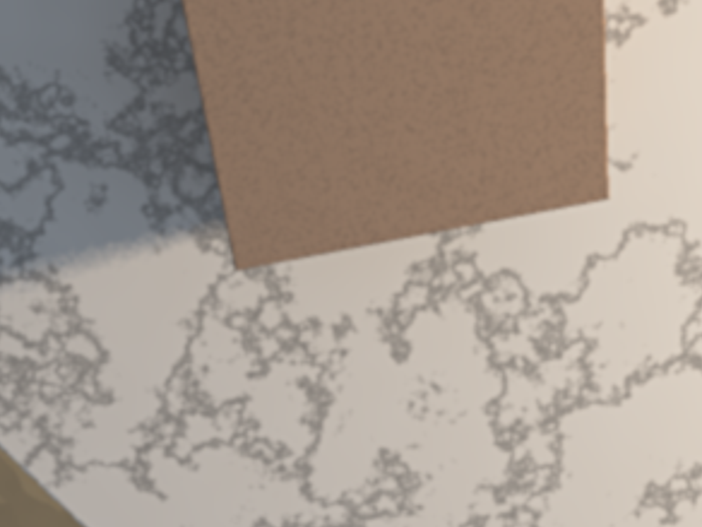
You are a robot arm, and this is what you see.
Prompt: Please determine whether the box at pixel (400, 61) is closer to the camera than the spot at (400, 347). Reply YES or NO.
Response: YES.

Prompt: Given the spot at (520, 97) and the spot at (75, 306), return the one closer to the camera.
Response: spot at (520, 97)

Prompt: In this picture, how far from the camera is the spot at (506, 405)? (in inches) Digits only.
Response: 18.6

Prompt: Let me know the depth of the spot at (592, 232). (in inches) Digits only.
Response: 17.5

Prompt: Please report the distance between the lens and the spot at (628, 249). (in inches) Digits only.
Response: 17.8

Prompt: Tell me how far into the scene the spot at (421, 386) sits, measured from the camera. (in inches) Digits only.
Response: 18.1

